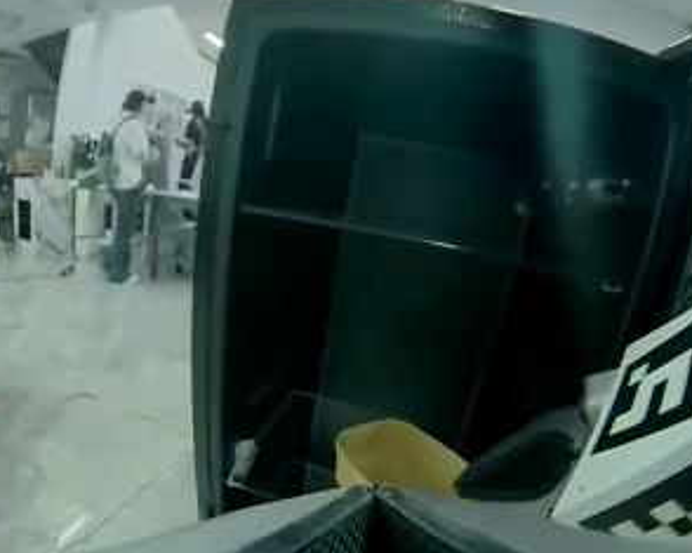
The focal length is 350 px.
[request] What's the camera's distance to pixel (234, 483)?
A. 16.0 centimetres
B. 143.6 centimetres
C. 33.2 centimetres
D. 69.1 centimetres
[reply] C. 33.2 centimetres
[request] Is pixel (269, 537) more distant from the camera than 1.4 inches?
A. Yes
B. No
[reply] A. Yes
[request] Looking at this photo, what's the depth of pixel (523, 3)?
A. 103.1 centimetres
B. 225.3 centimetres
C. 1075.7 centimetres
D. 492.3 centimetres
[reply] B. 225.3 centimetres
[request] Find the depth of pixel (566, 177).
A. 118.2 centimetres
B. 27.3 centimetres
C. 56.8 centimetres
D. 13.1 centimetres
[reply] B. 27.3 centimetres
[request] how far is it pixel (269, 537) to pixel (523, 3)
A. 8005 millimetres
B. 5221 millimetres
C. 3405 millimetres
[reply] C. 3405 millimetres
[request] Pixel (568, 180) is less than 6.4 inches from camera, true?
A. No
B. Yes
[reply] A. No
